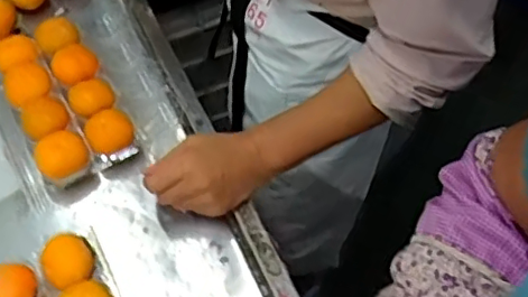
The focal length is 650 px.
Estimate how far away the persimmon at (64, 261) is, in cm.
59.5
